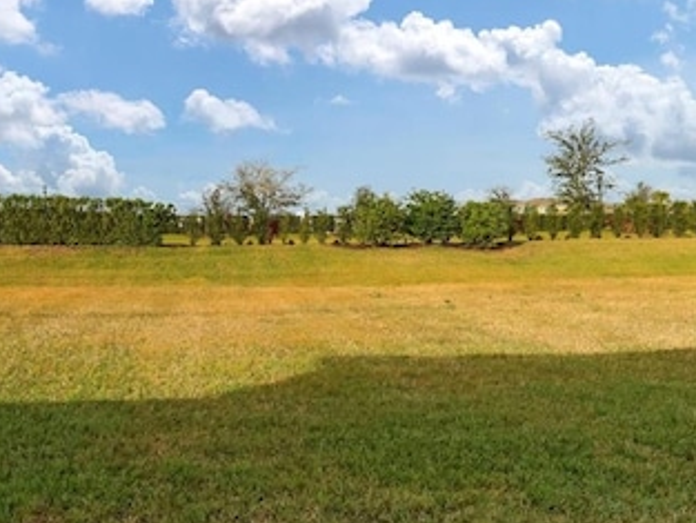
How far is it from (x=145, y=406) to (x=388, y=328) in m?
5.05

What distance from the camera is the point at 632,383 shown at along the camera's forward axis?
22.0 ft

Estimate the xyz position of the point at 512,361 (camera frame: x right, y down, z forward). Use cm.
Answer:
(157, 97, 767)

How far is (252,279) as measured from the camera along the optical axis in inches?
794

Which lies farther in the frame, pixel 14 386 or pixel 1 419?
pixel 14 386

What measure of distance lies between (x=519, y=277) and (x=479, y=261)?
236 centimetres

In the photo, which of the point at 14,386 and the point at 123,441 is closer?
the point at 123,441

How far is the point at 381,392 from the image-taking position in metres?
6.15

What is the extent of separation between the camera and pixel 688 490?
411cm

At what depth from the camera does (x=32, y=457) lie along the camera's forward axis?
4.18 meters

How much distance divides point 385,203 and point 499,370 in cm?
1893

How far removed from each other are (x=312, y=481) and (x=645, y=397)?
3.33 m

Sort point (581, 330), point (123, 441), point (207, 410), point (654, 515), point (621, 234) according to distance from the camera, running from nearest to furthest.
point (654, 515) → point (123, 441) → point (207, 410) → point (581, 330) → point (621, 234)

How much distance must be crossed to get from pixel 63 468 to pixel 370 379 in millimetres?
3187

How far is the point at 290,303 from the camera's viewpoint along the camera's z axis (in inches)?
528

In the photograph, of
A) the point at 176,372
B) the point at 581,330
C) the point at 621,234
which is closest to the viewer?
the point at 176,372

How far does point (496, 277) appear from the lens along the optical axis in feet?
71.1

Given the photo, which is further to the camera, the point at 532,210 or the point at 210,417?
the point at 532,210

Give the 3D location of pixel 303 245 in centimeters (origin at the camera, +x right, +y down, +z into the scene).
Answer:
(-155, -52, 2489)

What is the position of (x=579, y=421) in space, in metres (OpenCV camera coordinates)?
(1.52, 1.07, 5.36)

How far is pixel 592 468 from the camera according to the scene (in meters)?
4.37

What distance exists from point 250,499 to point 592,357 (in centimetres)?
525

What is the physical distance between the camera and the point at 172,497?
11.9 ft
